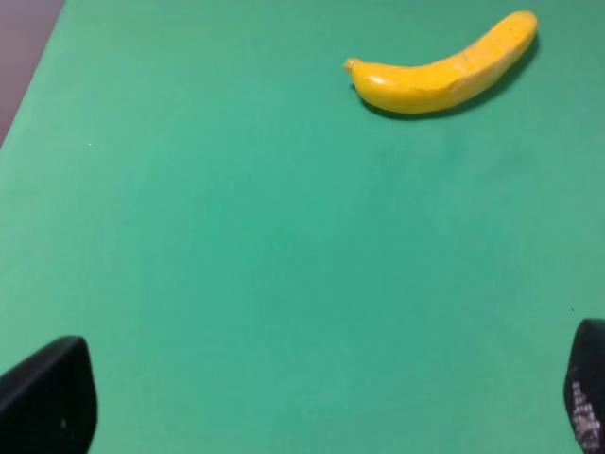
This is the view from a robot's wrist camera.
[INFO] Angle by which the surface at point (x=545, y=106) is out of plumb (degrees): 90°
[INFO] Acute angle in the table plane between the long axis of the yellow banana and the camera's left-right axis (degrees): 21°
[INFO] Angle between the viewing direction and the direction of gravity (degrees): 32°
